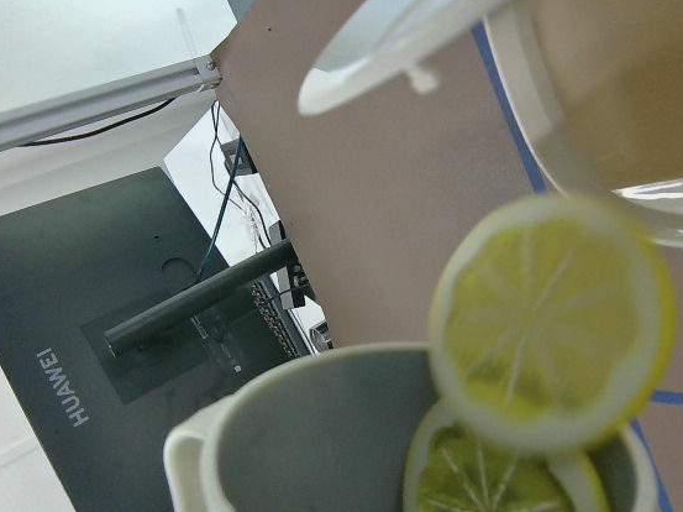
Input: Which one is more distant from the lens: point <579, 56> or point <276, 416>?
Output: point <579, 56>
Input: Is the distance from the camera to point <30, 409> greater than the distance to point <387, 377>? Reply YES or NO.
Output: YES
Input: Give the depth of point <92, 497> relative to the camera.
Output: about 67.8 centimeters
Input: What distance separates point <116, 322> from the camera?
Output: about 77.5 centimeters
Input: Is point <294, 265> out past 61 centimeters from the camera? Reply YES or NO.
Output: YES
